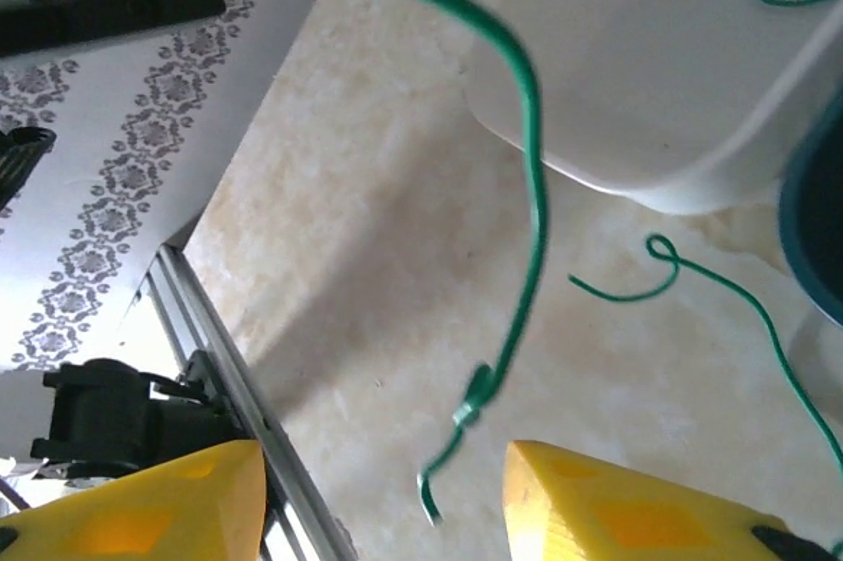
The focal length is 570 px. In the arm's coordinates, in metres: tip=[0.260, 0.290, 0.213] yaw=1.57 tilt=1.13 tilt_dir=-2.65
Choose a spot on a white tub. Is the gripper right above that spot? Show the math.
White tub: pixel (670, 77)
Where the gripper would land: (743, 506)
Gap right in the picture ~ 0.022 m (measured in the arm's xy plane; from this camera angle, the point appears left of the landing spot)
Gap up in the picture ~ 0.203 m
Picture right, in the arm's axes = (cos(yaw), sin(yaw)) = (cos(1.57), sin(1.57)) = (0.001, 1.000)
Picture up, in the arm's axes = (-sin(yaw), cos(yaw)) = (-1.000, 0.001)
Move = gap right * picture right + gap up * picture up = 0.022 * (0.001, 1.000) + 0.203 * (-1.000, 0.001) = (-0.203, 0.022) m
New position = tip + move = (0.260, 0.290) + (-0.203, 0.022) = (0.057, 0.312) m
Length of the move = sqrt((-0.203)**2 + 0.022**2) = 0.204 m
Lined up (within 0.02 m)? 0.204 >= 0.02, so no
